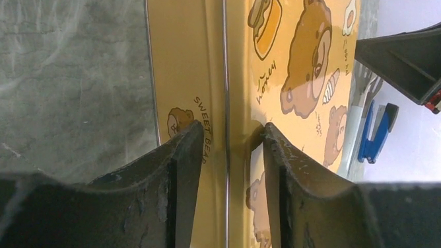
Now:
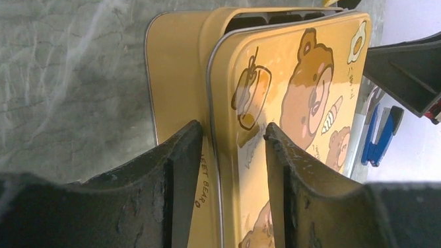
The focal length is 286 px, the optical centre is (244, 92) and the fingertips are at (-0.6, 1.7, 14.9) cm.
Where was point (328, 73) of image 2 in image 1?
[327, 36]
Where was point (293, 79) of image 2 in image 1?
[299, 26]
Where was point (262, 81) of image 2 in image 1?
[274, 11]
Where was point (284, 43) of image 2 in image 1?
out of view
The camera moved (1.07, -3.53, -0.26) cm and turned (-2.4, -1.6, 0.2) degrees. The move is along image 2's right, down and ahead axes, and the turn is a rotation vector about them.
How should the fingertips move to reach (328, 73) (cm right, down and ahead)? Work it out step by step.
Match in image 1: (327, 36)
Lens distortion: small
Without the rotation = (327, 36) rotated by (2.4, 1.6, -0.2) degrees = (336, 23)
Shift in y = 23 - 73 = -50 px
Pixels from centre = 23 - 92 = -69 px
Depth = (focal length * move down - pixels from centre * move ahead) / shift = (286 * (-3.53) - (-69) * (-0.26)) / (-50) = (-1009.58 - 17.94) / (-50) = -1027.52 / (-50) = 20.6 cm
Right of the camera = (x - centre x) * depth / focal length = (328 - 244) * 20.6 / 286 = 6.1 cm
Down from the camera = (y - centre y) * depth / focal length = (73 - 92) * 20.6 / 286 = -1.4 cm
From the fingertips = (right, down, depth) - fingertips = (6.1, -1.4, 20.6) - (-0.6, 1.7, 14.9) = (6.7, -3.1, 5.7) cm
Would closing now pinch that exact spot? no
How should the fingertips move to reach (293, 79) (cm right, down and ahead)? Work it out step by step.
Match in image 1: (299, 26)
Lens distortion: small
Without the rotation = (299, 26) rotated by (2.4, 1.6, -0.2) degrees = (308, 13)
Shift in y = 13 - 79 = -66 px
Pixels from centre = 13 - 92 = -79 px
Depth = (focal length * move down - pixels from centre * move ahead) / shift = (286 * (-3.53) - (-79) * (-0.26)) / (-66) = (-1009.58 - 20.54) / (-66) = -1030.12 / (-66) = 15.6 cm
Right of the camera = (x - centre x) * depth / focal length = (293 - 244) * 15.6 / 286 = 2.7 cm
Down from the camera = (y - centre y) * depth / focal length = (79 - 92) * 15.6 / 286 = -0.7 cm
From the fingertips = (right, down, depth) - fingertips = (2.7, -0.7, 15.6) - (-0.6, 1.7, 14.9) = (3.3, -2.4, 0.7) cm
Would closing now pinch that exact spot? no
